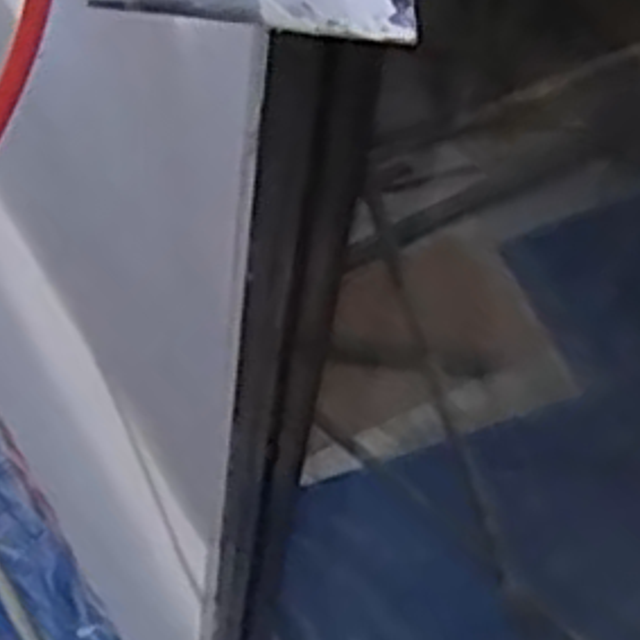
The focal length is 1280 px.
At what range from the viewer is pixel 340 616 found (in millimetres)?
2696

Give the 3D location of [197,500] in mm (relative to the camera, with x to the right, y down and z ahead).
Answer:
(-144, 211, 1503)

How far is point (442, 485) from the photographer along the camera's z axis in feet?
9.272

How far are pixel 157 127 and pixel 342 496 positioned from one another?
1811mm

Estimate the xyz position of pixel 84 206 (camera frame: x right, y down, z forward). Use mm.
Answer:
(-262, -126, 1408)

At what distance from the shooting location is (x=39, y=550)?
9.183 ft

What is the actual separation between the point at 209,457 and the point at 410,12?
106.5 centimetres

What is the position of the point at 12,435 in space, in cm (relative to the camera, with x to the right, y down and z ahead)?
(-69.5, 25.9, 286.2)

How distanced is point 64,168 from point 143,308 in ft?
0.643

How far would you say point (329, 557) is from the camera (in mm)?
2758

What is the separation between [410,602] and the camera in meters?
2.726

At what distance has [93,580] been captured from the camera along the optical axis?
273.4 centimetres

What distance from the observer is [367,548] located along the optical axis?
2770 mm

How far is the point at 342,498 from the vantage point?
2.813 m

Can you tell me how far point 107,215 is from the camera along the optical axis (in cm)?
134.7
